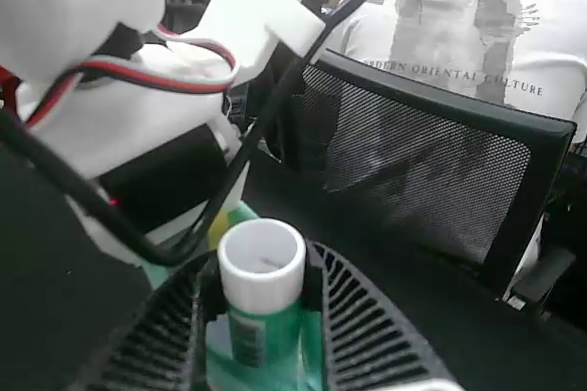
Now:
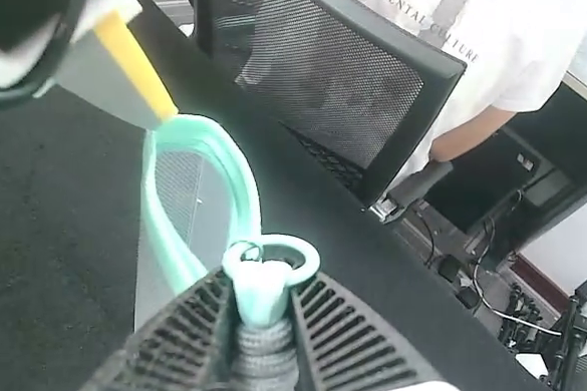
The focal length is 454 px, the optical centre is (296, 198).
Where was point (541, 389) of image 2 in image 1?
out of view
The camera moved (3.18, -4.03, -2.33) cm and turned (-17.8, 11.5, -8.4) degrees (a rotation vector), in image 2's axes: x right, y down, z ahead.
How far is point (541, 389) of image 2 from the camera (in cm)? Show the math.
Same point in image 1: out of view, so can't triangulate
Estimated depth ≈ 46.8 cm
